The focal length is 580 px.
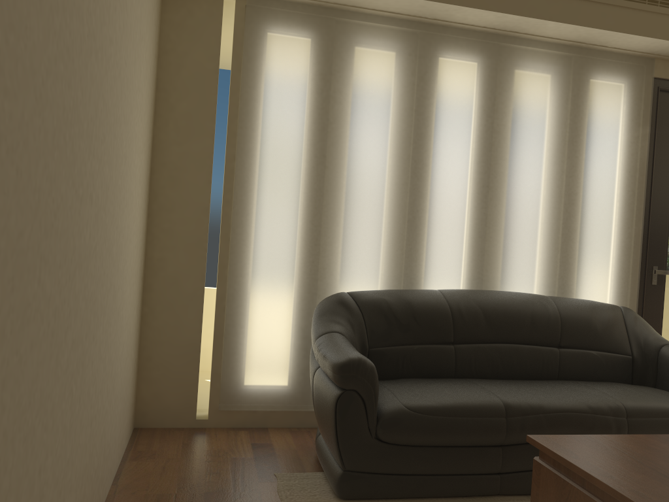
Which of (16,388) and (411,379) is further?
(411,379)

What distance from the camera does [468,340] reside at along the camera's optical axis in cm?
333

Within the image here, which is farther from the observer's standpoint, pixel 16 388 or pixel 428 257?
pixel 428 257

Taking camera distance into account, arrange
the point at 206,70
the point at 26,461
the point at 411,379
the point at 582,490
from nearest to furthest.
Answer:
the point at 26,461 < the point at 582,490 < the point at 411,379 < the point at 206,70

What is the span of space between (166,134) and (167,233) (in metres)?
0.57

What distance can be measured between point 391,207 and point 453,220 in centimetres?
43

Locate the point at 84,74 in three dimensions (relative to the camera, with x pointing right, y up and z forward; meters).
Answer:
(-0.67, 0.47, 1.56)

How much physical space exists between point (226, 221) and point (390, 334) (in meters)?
1.18

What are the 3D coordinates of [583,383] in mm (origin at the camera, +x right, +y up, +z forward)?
(1387, -736, 3224)

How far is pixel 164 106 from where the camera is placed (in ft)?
11.1

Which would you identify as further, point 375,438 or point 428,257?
point 428,257

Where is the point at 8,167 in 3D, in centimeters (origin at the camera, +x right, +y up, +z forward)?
(-58, 15, 103)

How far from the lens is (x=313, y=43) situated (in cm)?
353

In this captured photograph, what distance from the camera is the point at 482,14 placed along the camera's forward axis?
139 inches

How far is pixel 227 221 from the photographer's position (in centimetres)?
346

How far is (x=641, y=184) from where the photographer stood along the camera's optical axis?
4039 millimetres

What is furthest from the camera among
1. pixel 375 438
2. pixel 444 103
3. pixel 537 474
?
pixel 444 103

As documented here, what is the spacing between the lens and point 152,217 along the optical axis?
133 inches

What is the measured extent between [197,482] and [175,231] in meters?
1.41

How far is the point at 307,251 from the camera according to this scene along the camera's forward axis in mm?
3551

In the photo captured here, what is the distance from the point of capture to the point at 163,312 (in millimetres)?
3395

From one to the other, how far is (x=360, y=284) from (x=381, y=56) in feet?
4.70

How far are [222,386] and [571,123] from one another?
2858mm
